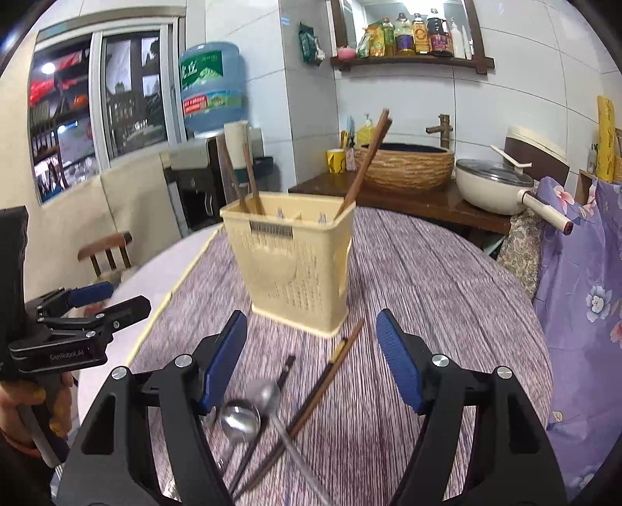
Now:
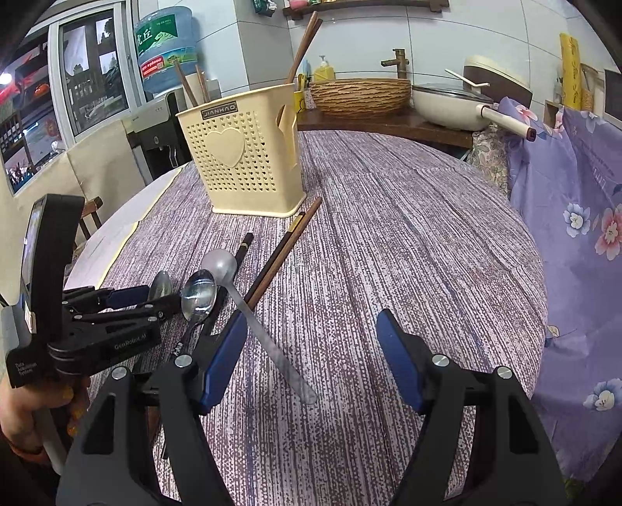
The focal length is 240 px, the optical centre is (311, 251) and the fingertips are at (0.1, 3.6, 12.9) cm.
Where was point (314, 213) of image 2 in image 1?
[355, 338]
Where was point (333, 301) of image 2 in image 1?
[365, 440]
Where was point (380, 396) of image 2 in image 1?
out of view
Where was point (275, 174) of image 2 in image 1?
[324, 302]
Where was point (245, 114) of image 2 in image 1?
[300, 244]
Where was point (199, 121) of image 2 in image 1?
[247, 230]
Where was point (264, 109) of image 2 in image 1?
[323, 244]
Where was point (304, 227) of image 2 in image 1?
[345, 355]
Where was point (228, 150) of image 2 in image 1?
[276, 269]
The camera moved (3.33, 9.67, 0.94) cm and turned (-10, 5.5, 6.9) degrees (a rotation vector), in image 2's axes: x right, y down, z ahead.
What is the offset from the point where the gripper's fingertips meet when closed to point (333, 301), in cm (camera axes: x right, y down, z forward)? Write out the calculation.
Match in image 1: (365, 440)
Lens distortion: too large to triangulate
Depth by eye: about 18.9 cm
Right of the camera = (x - centre x) * depth / focal length = (333 - 311) * 18.9 / 240 = 1.7 cm
Down from the camera = (y - centre y) * depth / focal length = (301 - 251) * 18.9 / 240 = 3.9 cm
From the fingertips = (right, down, depth) - fingertips = (1.7, 3.9, 18.9) - (0.1, 3.6, 12.9) = (1.6, 0.3, 6.0) cm
Between the fingers? no
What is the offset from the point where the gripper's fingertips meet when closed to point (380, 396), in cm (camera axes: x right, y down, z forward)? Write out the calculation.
Match in image 1: out of view, so can't triangulate
Depth by eye: about 12.5 cm
Right of the camera: about 4.3 cm
Down from the camera: about 9.1 cm
From the fingertips = (right, down, depth) - fingertips = (4.3, 9.1, 12.5) - (0.1, 3.6, 12.9) = (4.2, 5.5, -0.4) cm
Between the fingers? no
